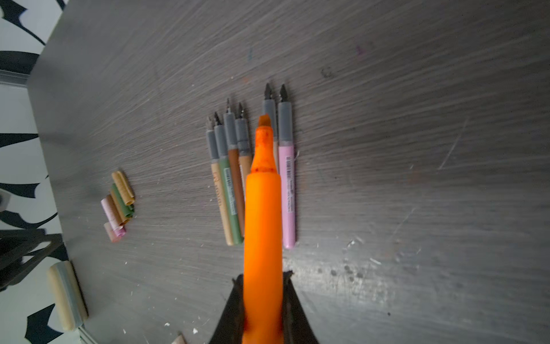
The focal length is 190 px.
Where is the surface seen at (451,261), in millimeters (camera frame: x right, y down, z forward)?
(111, 48, 113)

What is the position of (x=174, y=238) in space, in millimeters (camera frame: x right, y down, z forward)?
(-120, 82, 261)

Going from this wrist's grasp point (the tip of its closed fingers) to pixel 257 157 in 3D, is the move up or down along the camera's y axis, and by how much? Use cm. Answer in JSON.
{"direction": "up", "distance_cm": 5.6}

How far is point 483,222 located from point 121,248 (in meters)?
0.476

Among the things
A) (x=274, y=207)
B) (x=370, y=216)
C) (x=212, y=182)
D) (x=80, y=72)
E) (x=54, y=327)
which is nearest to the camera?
(x=274, y=207)

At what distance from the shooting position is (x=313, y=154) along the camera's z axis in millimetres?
146

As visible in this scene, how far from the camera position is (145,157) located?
0.897ft

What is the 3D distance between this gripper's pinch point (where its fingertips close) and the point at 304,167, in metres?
0.085

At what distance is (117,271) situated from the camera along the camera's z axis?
386mm

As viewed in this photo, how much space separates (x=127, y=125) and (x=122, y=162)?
6.0 centimetres

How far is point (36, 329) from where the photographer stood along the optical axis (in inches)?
22.21

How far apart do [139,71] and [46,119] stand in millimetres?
472

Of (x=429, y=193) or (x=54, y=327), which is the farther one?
(x=54, y=327)

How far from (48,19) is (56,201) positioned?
0.441 metres

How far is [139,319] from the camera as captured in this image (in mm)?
364

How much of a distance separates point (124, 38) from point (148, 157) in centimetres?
15.3

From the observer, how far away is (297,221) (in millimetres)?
161

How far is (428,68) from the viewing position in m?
0.107

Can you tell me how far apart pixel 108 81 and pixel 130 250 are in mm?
265

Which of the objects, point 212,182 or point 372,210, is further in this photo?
point 212,182

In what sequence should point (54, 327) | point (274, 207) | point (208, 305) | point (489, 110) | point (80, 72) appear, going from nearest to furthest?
1. point (274, 207)
2. point (489, 110)
3. point (208, 305)
4. point (80, 72)
5. point (54, 327)

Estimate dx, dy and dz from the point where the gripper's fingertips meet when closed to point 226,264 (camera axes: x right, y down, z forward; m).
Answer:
(-0.041, 0.045, 0.121)

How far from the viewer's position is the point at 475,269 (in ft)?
0.355

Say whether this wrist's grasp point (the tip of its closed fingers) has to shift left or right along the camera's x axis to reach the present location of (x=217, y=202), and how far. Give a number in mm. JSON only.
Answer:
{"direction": "left", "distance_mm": 49}

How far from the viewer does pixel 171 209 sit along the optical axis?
25.7 cm

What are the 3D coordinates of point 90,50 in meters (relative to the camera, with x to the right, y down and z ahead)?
(-0.286, -0.191, 0.318)

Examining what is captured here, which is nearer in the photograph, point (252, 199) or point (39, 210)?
point (252, 199)
